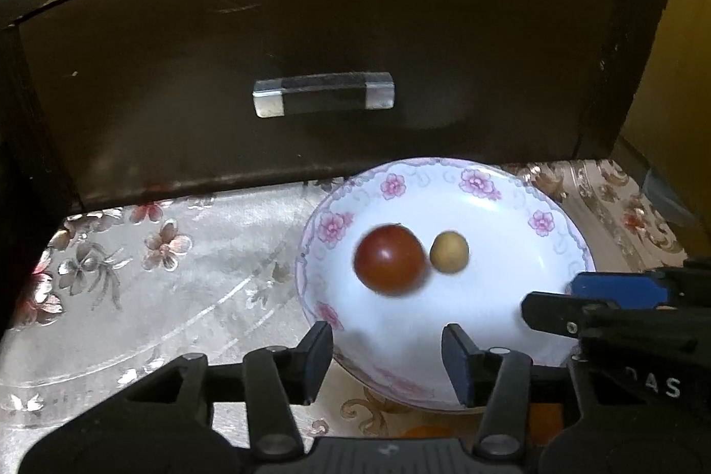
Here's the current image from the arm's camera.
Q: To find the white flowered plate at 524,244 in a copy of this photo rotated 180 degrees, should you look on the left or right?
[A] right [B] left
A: B
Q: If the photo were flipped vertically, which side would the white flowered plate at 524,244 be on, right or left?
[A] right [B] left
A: A
